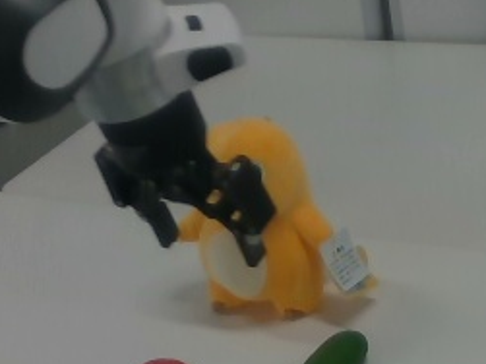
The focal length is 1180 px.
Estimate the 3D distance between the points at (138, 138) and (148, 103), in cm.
3.4
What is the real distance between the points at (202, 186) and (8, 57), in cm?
22.5
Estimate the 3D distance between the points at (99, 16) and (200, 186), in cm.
18.5
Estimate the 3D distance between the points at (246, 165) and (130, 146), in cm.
8.7
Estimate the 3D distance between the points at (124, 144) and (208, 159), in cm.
6.7
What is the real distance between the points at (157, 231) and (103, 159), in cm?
8.0
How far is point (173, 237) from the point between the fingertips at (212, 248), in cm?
4.3
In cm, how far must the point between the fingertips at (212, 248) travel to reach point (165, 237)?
4.4
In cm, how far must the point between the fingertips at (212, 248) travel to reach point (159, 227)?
4.8
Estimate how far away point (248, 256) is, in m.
0.943
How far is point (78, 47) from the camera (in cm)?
73.7
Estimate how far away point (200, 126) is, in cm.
88.3
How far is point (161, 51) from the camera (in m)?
0.814
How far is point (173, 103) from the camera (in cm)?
85.6
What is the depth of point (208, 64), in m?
0.834
